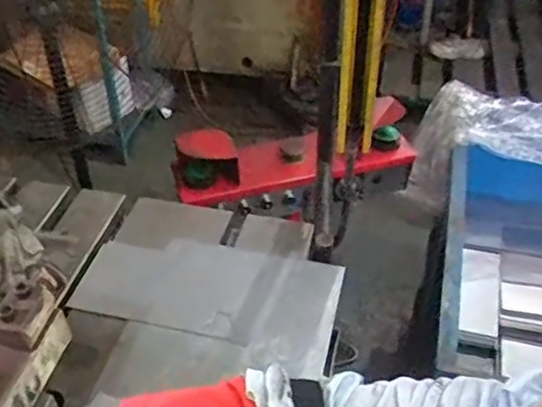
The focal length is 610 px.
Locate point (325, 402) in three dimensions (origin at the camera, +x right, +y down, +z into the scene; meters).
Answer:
(0.038, 0.139, 0.425)

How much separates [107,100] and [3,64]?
0.446m

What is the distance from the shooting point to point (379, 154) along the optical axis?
1.471 meters

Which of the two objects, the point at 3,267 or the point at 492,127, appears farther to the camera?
the point at 492,127

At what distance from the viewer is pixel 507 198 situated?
1.874 m

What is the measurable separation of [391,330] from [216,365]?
1554 mm

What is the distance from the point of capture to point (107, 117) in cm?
266.6

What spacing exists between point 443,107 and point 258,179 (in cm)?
66.3

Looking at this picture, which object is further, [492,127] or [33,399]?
[492,127]

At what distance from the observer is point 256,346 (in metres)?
0.766

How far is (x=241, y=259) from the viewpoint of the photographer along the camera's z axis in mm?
866

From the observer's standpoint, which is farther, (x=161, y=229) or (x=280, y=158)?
(x=280, y=158)

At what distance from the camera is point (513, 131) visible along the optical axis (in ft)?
5.589

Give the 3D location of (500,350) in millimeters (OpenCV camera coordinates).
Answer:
(578, 370, 1547)

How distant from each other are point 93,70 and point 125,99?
16.92 inches

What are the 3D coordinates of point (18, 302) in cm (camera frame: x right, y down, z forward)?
(-25.3, 9.9, 59.8)

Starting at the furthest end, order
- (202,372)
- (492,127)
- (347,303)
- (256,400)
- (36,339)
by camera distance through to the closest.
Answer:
(347,303), (492,127), (202,372), (36,339), (256,400)

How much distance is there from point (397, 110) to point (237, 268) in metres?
0.825

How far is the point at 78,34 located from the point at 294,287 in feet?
5.911

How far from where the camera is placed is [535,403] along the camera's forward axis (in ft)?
1.374

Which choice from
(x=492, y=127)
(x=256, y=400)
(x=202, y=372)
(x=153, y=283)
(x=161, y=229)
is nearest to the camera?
(x=256, y=400)

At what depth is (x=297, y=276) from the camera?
2.742 ft

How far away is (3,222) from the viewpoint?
0.855m
